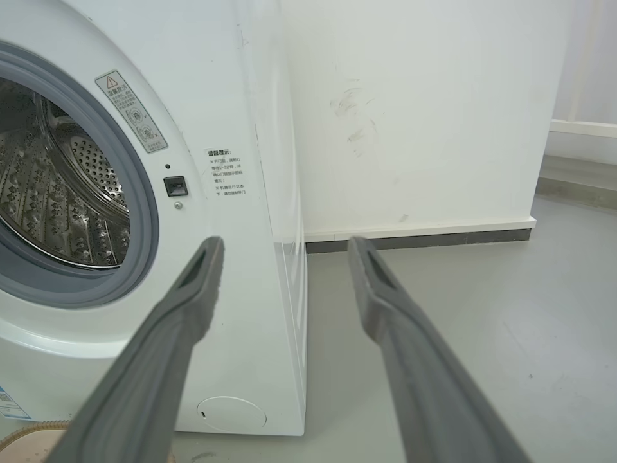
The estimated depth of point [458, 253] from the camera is 102 centimeters.
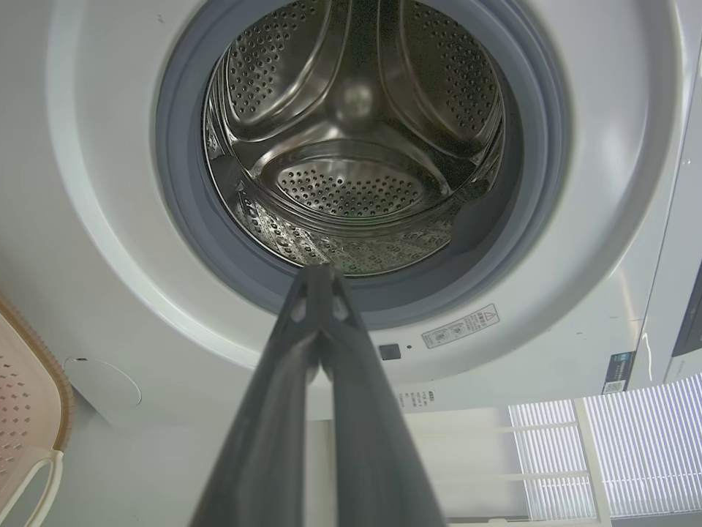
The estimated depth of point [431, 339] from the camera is 42 centimeters.
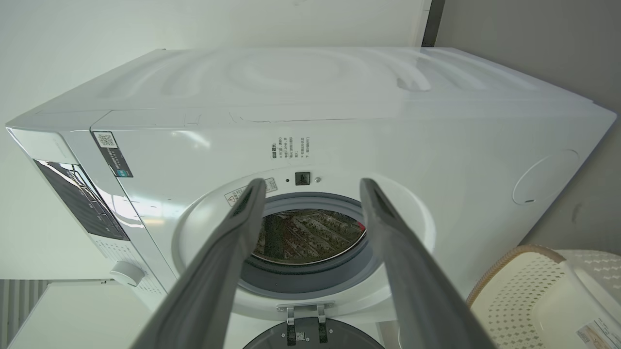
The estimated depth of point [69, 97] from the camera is 34 centimeters.
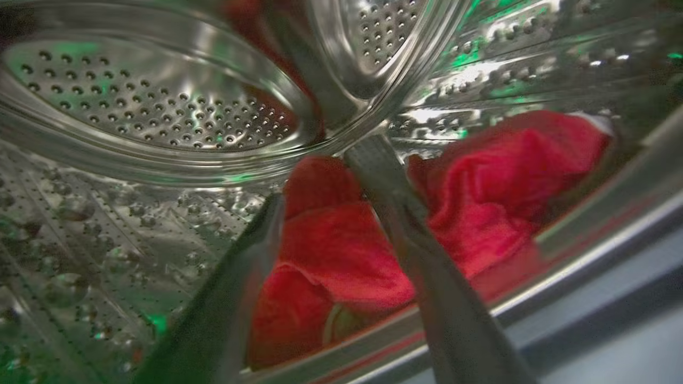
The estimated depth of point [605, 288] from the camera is 13 centimeters.
